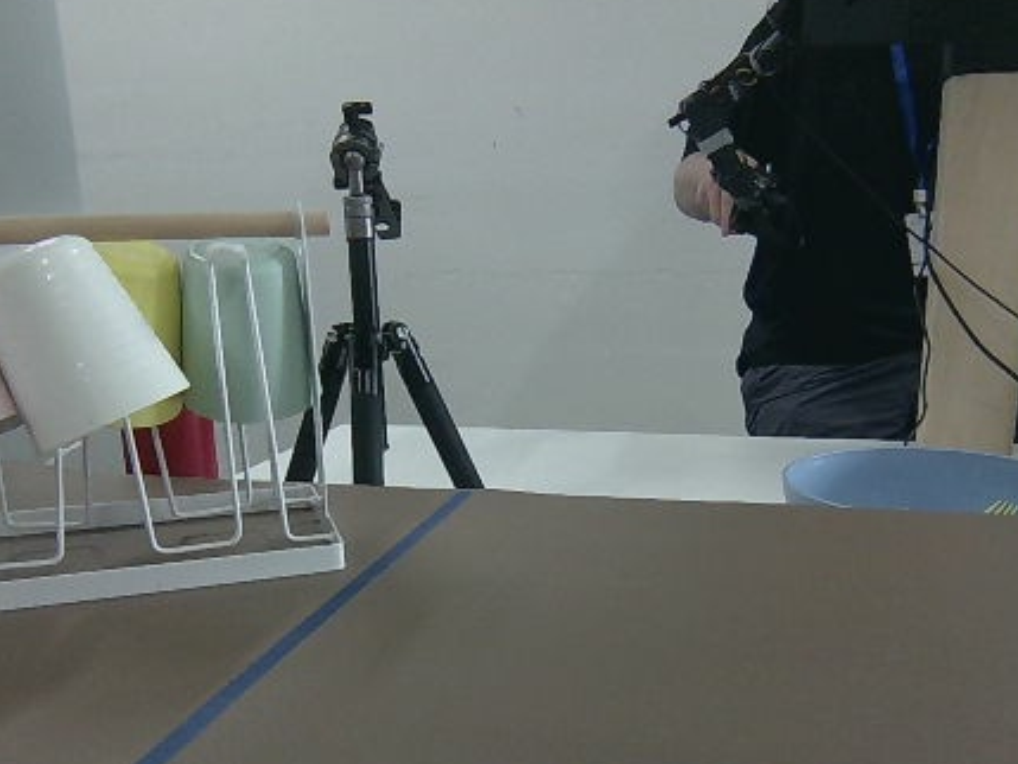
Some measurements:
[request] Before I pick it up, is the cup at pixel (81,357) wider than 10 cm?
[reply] No.
